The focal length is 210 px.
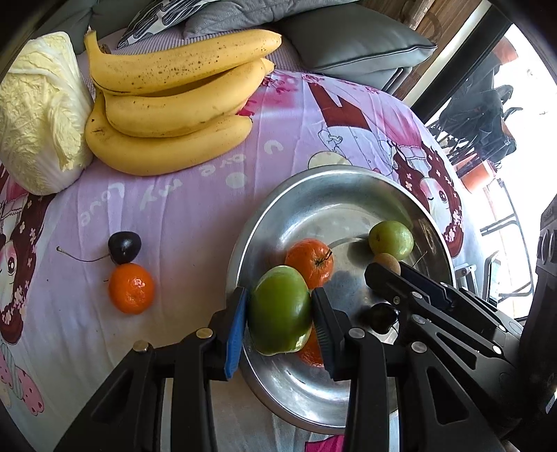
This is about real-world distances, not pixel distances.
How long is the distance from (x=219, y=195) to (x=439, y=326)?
0.185m

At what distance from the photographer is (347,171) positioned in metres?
0.179

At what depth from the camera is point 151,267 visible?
5.78 inches

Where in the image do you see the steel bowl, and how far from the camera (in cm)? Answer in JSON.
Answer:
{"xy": [348, 184], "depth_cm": 18.8}

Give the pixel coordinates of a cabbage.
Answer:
(38,111)

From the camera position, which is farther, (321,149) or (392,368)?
(321,149)

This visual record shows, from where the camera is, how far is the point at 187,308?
14.4 cm

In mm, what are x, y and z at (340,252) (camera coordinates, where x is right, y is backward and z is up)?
(58, -190, -12)

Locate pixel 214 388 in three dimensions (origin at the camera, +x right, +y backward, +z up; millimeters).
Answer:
(-47, -127, -112)

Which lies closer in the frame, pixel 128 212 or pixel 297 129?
pixel 128 212

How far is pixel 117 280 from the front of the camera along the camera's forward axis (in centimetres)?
11.4

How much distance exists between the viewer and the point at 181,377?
0.053 meters

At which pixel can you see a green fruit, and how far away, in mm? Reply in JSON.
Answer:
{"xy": [280, 311], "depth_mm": 104}

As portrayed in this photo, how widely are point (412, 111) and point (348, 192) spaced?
38.1cm

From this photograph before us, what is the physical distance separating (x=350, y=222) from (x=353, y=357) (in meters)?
0.152

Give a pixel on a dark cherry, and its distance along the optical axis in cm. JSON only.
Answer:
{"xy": [124, 247], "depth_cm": 12.7}

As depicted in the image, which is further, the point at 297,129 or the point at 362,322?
the point at 297,129

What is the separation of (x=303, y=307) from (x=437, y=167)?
351 mm

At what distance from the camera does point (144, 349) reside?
0.062 m

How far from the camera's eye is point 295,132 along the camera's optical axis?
22.6 centimetres

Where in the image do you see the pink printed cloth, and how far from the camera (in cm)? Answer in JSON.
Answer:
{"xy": [195, 209], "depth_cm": 17.0}

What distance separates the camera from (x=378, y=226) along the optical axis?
178mm
